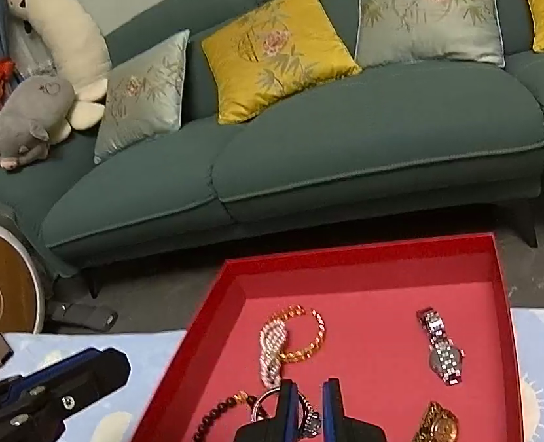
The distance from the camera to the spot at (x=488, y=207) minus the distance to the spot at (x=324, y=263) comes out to 656 millimetres.
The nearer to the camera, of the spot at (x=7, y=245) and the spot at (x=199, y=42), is the spot at (x=7, y=245).
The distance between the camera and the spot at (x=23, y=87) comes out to 1238 millimetres.
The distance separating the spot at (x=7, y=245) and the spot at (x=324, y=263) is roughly 1201 millimetres.
